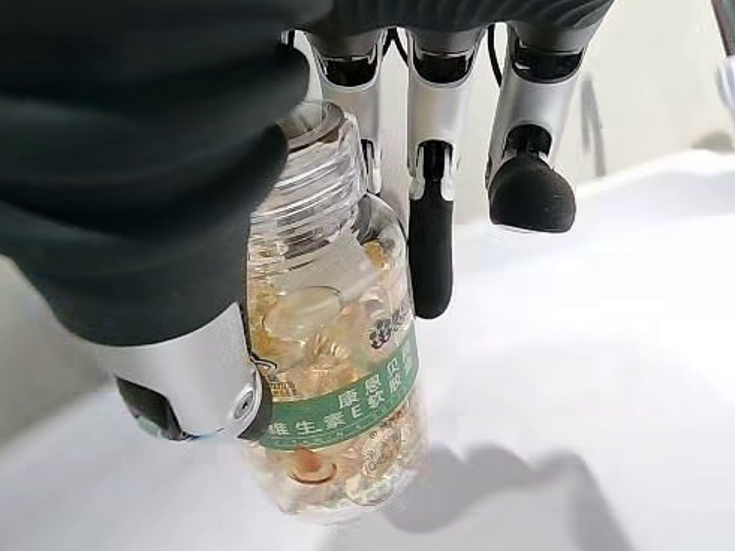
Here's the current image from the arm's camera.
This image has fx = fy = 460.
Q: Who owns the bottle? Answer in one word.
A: Unknown
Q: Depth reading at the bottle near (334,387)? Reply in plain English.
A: 10.1 centimetres, roughly.
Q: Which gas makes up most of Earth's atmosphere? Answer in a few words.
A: Nitrogen
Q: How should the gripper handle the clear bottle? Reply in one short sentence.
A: Hold it gently but firmly around its sides and keep it upright so nothing spills.
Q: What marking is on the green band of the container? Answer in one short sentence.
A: It has white printed Chinese characters along with a letter E.
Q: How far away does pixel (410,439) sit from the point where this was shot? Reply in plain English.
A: 12.3 centimetres, roughly.
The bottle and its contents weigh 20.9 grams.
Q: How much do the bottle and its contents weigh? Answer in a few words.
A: 20.9 grams
